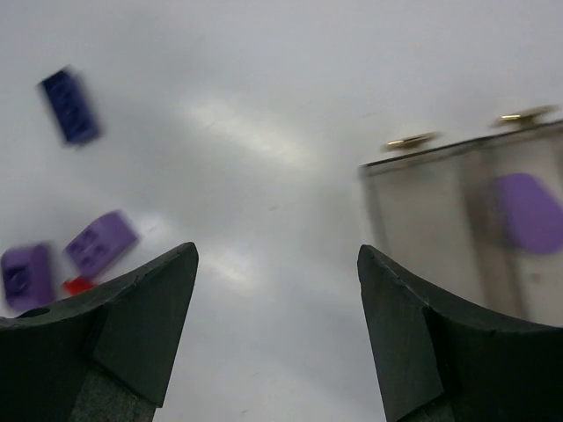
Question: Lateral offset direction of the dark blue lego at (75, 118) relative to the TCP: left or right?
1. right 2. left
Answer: 2.

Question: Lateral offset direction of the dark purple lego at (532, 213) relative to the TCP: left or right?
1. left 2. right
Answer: 2.

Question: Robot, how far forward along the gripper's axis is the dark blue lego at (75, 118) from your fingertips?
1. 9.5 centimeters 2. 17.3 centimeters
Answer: 2.

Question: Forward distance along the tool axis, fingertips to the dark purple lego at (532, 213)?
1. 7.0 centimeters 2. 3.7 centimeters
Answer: 1.

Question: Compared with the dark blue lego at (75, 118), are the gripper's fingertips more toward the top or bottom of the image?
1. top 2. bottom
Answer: 2.

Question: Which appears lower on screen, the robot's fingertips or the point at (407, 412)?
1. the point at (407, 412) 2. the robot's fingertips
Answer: 1.

